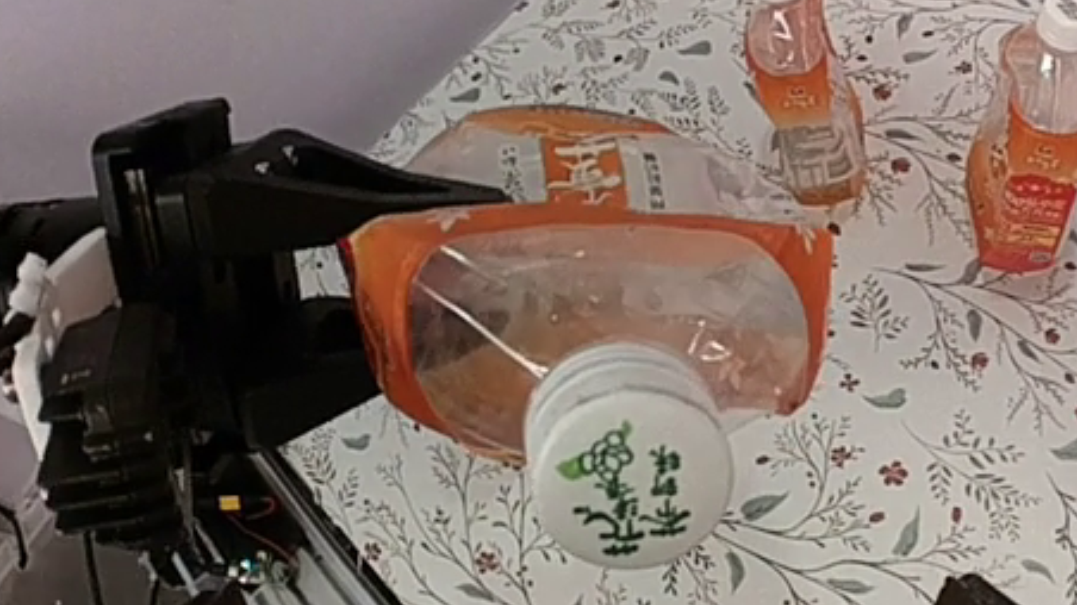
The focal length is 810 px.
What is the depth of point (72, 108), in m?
0.60
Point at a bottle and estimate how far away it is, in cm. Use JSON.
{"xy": [804, 91], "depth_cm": 46.9}
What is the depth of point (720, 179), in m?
0.21
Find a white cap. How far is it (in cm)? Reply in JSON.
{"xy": [630, 456], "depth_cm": 10.7}
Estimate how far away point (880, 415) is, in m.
0.48
